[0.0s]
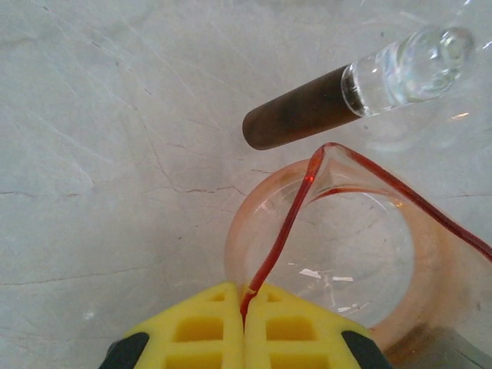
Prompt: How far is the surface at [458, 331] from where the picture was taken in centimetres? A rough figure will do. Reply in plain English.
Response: About 22 centimeters.

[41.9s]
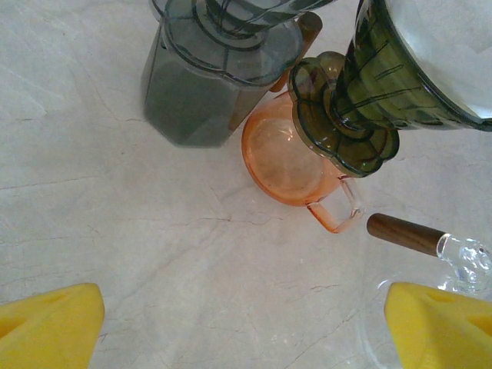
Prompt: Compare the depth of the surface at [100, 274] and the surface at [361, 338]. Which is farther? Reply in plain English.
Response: The surface at [361, 338] is farther.

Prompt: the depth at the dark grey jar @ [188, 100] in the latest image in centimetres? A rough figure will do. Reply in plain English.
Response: It's 20 centimeters away.

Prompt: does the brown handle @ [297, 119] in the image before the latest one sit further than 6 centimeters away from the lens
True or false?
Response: True.

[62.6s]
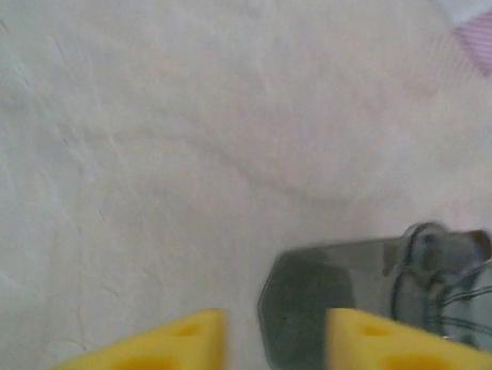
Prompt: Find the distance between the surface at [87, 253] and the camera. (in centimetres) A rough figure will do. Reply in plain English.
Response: Depth: 20 centimeters.

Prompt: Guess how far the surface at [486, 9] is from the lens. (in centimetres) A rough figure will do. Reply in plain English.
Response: The depth is 47 centimeters.

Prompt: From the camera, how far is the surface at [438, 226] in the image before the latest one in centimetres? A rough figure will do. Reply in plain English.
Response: Close to 36 centimeters.

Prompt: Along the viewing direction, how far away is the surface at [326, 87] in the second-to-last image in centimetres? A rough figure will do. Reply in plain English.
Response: 21 centimeters or so.

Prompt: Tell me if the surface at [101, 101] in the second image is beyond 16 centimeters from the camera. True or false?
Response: True.

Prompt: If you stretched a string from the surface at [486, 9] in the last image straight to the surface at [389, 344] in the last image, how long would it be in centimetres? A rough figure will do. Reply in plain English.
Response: They're about 53 centimeters apart.

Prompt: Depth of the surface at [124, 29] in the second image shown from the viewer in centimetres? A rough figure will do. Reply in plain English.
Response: The depth is 26 centimeters.

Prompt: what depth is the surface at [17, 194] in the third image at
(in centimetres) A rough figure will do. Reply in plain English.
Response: The camera is 19 centimeters from the surface at [17, 194] in the third image.

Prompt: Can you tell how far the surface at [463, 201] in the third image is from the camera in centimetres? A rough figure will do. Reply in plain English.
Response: Roughly 43 centimeters.

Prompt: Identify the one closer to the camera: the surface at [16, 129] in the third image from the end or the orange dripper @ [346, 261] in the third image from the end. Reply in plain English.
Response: The surface at [16, 129] in the third image from the end is closer.

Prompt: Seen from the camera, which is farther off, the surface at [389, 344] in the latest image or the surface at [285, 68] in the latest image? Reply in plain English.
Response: the surface at [285, 68] in the latest image

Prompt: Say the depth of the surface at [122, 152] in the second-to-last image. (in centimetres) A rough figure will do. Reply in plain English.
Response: The surface at [122, 152] in the second-to-last image sits about 23 centimeters away.

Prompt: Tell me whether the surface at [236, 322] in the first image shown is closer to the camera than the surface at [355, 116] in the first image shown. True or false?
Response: True.

